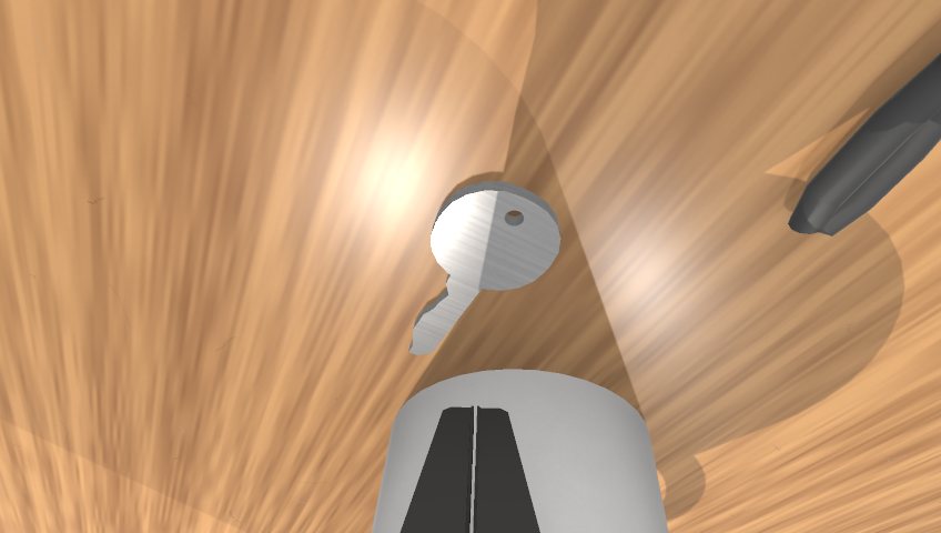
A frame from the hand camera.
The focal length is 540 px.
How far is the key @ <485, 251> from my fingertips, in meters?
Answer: approx 0.037m
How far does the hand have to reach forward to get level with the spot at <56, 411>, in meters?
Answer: Approx. 0.029m.
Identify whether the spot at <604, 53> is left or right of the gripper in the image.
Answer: My answer: right.
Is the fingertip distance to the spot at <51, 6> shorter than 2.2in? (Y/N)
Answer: N
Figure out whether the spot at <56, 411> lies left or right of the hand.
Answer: left
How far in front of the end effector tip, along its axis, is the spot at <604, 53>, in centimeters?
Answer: 2.4cm from the fingertips.
